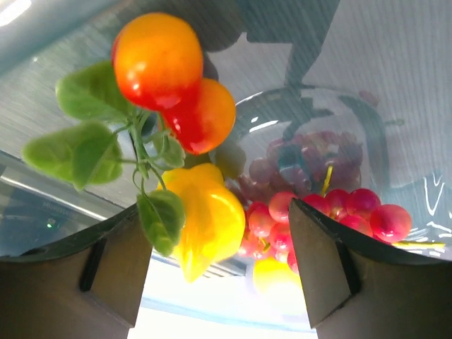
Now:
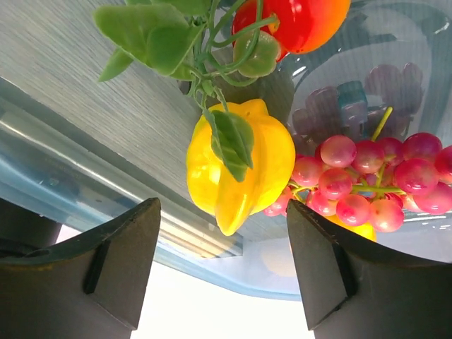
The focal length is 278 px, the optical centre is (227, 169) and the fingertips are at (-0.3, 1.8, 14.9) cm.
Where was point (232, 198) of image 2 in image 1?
[182, 255]
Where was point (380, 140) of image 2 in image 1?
[328, 193]
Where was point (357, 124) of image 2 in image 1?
[301, 181]
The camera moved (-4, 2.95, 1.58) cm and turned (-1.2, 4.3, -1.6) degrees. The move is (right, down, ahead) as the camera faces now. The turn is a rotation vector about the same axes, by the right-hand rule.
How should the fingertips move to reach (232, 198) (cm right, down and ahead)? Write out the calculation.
In image 1: (182, 255)
Lens distortion: small
With the camera's turn undone = (182, 255) rotated by (1.2, -4.3, 1.6) degrees = (158, 248)
Shift in x = 158 - 232 = -74 px
Pixels from centre = 158 - 227 = -69 px
Depth = (focal length * move right - pixels from centre * move ahead) / shift = (278 * (-4) - (-69) * 1.58) / (-74) = (-1112 - (-109.02)) / (-74) = -1002.98 / (-74) = 13.6 cm
Right of the camera = (x - centre x) * depth / focal length = (232 - 227) * 13.6 / 278 = 0.2 cm
Down from the camera = (y - centre y) * depth / focal length = (198 - 169) * 13.6 / 278 = 1.4 cm
Offset = (right, down, depth) - fingertips = (0.2, 1.4, 13.6) - (-0.3, 1.8, 14.9) = (0.5, -0.4, -1.3) cm
Is that point where the fingertips would close? maybe
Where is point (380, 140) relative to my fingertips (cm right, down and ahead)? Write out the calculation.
In image 1: (328, 193)
Lens distortion: small
With the camera's turn undone = (328, 193) rotated by (1.2, -4.3, 1.6) degrees = (304, 189)
Shift in x = 304 - 380 = -76 px
Pixels from centre = 304 - 227 = 77 px
Depth = (focal length * move right - pixels from centre * move ahead) / shift = (278 * (-4) - 77 * 1.58) / (-76) = (-1112 - 121.66) / (-76) = -1233.66 / (-76) = 16.2 cm
Right of the camera = (x - centre x) * depth / focal length = (380 - 227) * 16.2 / 278 = 8.9 cm
Down from the camera = (y - centre y) * depth / focal length = (140 - 169) * 16.2 / 278 = -1.7 cm
Offset = (right, down, depth) - fingertips = (8.9, -1.7, 16.2) - (-0.3, 1.8, 14.9) = (9.2, -3.5, 1.3) cm
Is that point where the fingertips would close? no
